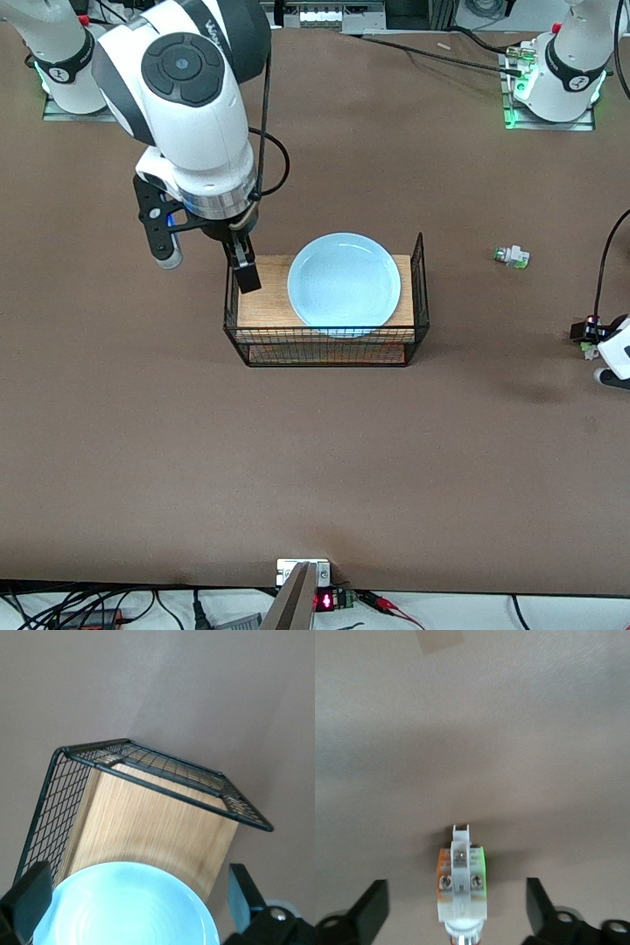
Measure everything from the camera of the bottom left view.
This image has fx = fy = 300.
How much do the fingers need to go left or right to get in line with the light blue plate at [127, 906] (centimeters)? 2.4 cm to the left
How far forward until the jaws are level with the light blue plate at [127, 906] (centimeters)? 13.0 cm
